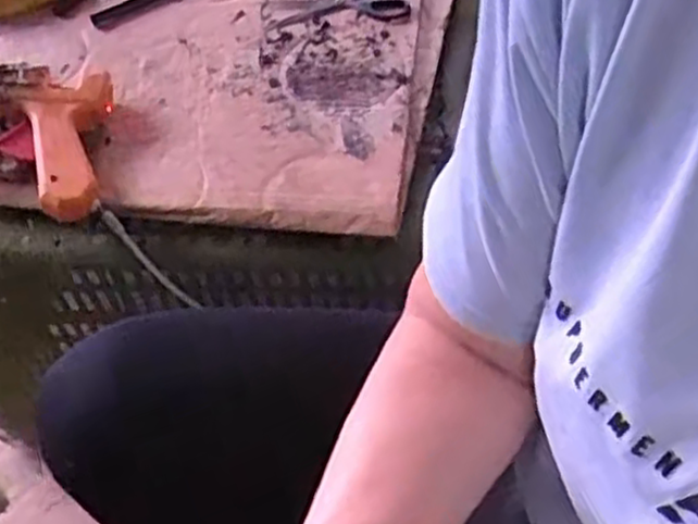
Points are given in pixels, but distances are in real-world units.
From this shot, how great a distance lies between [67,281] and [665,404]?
1.833ft

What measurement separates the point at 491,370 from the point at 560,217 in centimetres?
11.7

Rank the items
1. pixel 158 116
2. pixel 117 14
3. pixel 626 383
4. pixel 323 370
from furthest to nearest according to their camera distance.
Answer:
pixel 117 14 → pixel 158 116 → pixel 323 370 → pixel 626 383

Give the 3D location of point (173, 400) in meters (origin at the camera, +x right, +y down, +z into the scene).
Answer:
(-0.110, 0.087, 0.510)

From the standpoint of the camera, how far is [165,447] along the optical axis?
510 millimetres

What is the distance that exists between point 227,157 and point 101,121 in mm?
126

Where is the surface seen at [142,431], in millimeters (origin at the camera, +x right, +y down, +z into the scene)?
(-126, 104, 501)

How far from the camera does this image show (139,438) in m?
0.500

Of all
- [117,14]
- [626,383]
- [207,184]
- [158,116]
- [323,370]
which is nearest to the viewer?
[626,383]

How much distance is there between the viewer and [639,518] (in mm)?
332

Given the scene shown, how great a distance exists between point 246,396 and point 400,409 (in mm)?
171

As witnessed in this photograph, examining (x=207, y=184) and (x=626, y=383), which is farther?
(x=207, y=184)

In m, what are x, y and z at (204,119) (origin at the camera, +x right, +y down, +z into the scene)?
(-0.132, -0.131, 0.749)

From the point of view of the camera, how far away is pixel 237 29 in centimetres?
82.1

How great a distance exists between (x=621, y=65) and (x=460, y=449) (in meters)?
0.199

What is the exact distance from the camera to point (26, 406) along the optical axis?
2.878ft

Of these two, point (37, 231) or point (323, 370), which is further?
point (37, 231)

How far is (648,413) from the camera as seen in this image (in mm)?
308

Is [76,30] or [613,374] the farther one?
[76,30]

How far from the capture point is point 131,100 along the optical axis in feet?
2.531

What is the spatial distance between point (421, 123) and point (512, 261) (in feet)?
1.314

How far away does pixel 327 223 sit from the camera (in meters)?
0.667

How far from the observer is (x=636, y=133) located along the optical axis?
278mm
